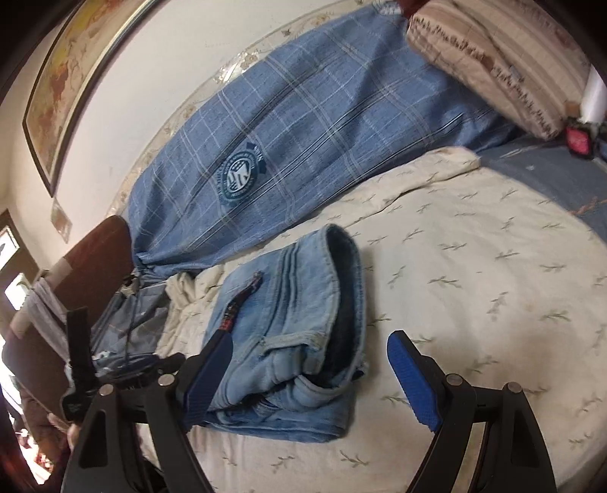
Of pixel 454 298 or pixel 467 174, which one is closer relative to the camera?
pixel 454 298

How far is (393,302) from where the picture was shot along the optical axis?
0.202 metres

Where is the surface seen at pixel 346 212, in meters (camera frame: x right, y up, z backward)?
(0.065, 0.094, -0.381)

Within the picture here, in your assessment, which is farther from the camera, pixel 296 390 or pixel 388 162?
pixel 388 162

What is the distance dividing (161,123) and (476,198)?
1.089 metres

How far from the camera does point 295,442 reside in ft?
0.524

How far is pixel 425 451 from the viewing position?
102 millimetres

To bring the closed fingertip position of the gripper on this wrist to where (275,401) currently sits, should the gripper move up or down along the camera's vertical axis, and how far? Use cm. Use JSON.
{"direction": "down", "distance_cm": 6.9}

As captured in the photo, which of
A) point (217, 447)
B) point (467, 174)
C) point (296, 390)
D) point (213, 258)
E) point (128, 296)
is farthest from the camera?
point (128, 296)

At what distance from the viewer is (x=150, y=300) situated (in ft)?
1.923

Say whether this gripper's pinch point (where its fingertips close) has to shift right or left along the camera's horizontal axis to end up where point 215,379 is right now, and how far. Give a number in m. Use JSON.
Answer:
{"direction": "left", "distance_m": 0.041}

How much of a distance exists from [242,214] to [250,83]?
1.139ft

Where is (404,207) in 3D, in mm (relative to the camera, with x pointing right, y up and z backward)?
(128, 81, -285)

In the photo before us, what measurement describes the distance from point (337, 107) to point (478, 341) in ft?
1.570

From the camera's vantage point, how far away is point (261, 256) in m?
0.287

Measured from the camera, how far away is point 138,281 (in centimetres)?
67.9

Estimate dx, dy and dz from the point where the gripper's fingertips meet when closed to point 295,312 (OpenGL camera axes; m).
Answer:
(-0.012, -0.003, -0.078)

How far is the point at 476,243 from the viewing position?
0.182m

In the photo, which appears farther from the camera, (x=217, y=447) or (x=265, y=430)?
(x=217, y=447)

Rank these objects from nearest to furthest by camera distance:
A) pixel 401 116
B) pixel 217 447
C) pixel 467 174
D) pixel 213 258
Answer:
1. pixel 217 447
2. pixel 467 174
3. pixel 401 116
4. pixel 213 258

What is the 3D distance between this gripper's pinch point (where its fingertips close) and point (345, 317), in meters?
0.060

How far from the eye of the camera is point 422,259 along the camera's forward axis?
20.6cm

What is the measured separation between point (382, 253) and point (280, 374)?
177mm

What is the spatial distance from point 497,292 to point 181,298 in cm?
66.7

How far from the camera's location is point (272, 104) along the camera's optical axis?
43.7 cm

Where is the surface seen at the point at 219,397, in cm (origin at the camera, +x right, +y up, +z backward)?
(-7.4, -10.9, -16.4)

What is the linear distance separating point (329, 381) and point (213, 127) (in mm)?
619
